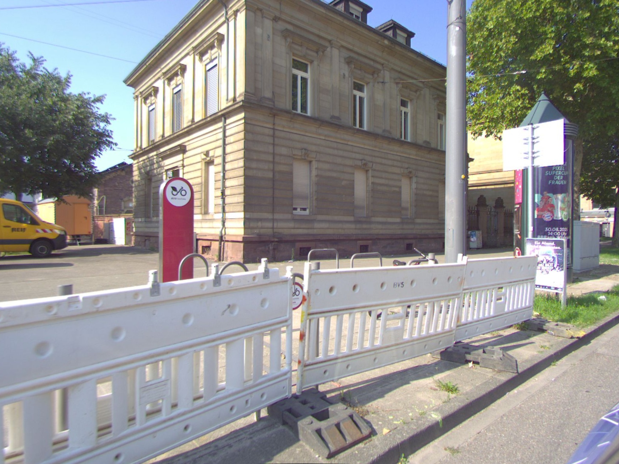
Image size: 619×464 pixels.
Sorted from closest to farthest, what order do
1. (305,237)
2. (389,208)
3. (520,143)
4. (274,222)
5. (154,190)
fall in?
(520,143) < (274,222) < (305,237) < (389,208) < (154,190)

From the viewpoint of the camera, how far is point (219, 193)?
14.6 m

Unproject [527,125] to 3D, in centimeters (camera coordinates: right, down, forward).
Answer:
(395, -186, 700)

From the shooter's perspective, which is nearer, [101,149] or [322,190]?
[322,190]

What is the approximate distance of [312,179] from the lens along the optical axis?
15431mm

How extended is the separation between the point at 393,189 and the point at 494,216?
1143cm

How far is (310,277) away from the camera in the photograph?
9.80 meters

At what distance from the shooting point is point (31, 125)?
16122 millimetres

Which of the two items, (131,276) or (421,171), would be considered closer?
(131,276)

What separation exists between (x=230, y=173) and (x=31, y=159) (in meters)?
8.95

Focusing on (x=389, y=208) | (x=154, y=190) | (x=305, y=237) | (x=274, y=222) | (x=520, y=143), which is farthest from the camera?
(x=154, y=190)

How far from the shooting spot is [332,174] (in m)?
15.9

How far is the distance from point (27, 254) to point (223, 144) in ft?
31.5

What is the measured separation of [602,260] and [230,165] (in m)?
16.1

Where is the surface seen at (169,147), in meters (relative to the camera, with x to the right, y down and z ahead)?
(-6.45, -3.73, 17.56)

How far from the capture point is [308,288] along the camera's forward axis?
8061 mm

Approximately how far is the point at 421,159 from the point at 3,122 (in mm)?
18648

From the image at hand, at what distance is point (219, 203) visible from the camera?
14666mm

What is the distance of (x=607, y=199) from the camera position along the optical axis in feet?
122

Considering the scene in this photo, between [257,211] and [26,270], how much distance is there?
23.1 ft

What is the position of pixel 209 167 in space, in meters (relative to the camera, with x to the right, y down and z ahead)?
(-4.15, -2.58, 15.92)

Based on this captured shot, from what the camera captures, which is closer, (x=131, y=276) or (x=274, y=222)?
(x=131, y=276)

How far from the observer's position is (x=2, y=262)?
516 inches
